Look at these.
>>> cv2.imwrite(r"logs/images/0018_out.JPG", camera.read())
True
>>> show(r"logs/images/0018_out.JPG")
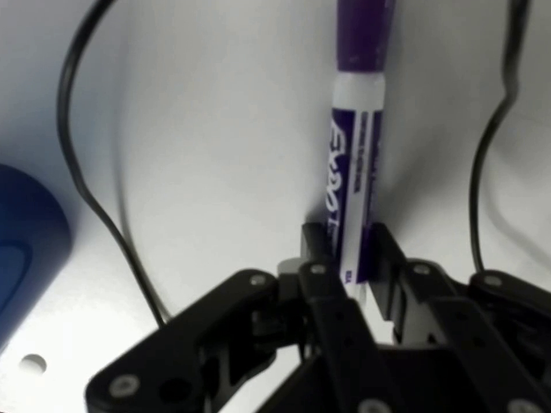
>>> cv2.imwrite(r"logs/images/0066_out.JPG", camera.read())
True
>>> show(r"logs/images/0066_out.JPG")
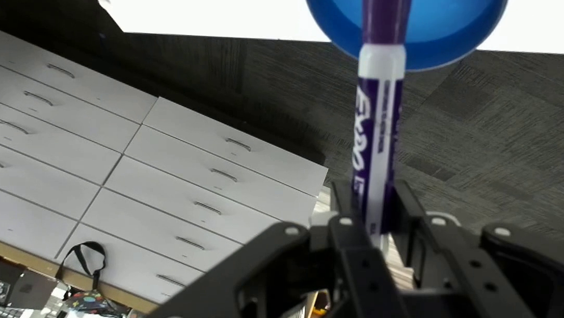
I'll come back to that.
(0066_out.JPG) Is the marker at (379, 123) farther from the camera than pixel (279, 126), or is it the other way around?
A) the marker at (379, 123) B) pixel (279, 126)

B) pixel (279, 126)

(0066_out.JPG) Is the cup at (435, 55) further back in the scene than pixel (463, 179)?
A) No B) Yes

A) No

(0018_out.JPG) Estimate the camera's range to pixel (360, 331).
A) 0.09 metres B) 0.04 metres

A) 0.09 metres

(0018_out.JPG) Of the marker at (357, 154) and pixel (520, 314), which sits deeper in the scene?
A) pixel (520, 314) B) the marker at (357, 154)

B) the marker at (357, 154)

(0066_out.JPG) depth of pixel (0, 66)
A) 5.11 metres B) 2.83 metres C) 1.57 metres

C) 1.57 metres

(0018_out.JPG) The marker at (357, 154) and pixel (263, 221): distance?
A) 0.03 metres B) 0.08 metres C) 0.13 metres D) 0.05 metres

D) 0.05 metres

